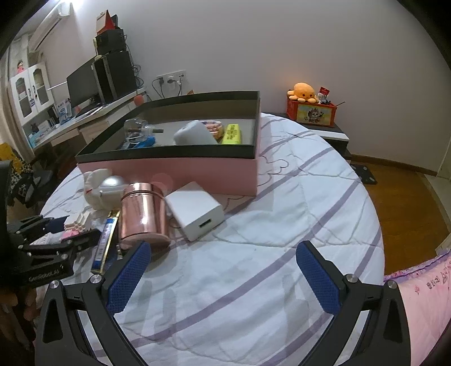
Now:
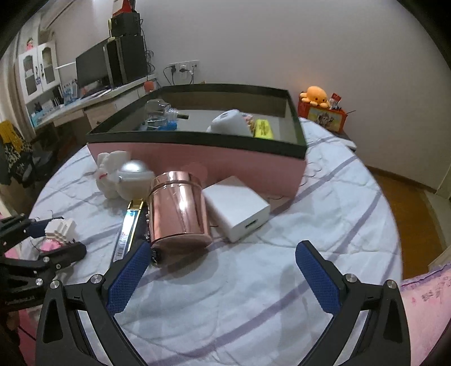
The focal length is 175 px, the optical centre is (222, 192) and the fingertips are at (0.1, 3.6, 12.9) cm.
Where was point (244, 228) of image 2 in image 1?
[198, 227]
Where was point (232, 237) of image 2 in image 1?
[189, 236]
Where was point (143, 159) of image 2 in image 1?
[120, 174]
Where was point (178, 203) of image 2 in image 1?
[139, 209]
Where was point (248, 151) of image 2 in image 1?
[204, 158]
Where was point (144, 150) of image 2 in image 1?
[120, 166]
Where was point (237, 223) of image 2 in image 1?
[188, 223]
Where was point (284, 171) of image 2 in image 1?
[239, 172]
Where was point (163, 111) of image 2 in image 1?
[141, 128]
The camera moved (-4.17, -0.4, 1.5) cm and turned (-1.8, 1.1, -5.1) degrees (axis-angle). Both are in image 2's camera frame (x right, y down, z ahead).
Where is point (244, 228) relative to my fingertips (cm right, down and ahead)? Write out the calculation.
In image 1: (198, 227)
Lens distortion: small
Corrected for the turn = (198, 227) rotated by (1.8, -1.1, 5.1) degrees = (192, 219)
Disparity in x = 192 - 244 = -52 px
Pixels from centre = 192 - 222 = -30 px
Depth = (focal length · move right - pixels from centre · move ahead) / disparity = (175 · (-4.17) - (-30) · 1.5) / (-52) = (-729.75 - (-45)) / (-52) = -684.75 / (-52) = 13.2 cm
Right of the camera = (x - centre x) · depth / focal length = (244 - 222) · 13.2 / 175 = 1.7 cm
Down from the camera = (y - centre y) · depth / focal length = (228 - 192) · 13.2 / 175 = 2.7 cm
Offset = (right, down, depth) - fingertips = (1.7, 2.7, 13.2) - (0.1, 3.6, 12.9) = (1.6, -0.9, 0.3) cm
If I closed now, would that point be between the fingertips? maybe
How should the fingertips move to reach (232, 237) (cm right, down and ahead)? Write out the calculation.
In image 1: (189, 236)
Lens distortion: small
Corrected for the turn = (189, 236) rotated by (1.8, -1.1, 5.1) degrees = (182, 227)
Disparity in x = 182 - 232 = -50 px
Pixels from centre = 182 - 222 = -40 px
Depth = (focal length · move right - pixels from centre · move ahead) / disparity = (175 · (-4.17) - (-40) · 1.5) / (-50) = (-729.75 - (-60)) / (-50) = -669.75 / (-50) = 13.4 cm
Right of the camera = (x - centre x) · depth / focal length = (232 - 222) · 13.4 / 175 = 0.8 cm
Down from the camera = (y - centre y) · depth / focal length = (237 - 192) · 13.4 / 175 = 3.4 cm
Offset = (right, down, depth) - fingertips = (0.8, 3.4, 13.4) - (0.1, 3.6, 12.9) = (0.7, -0.2, 0.5) cm
If I closed now, would that point be between the fingertips? maybe
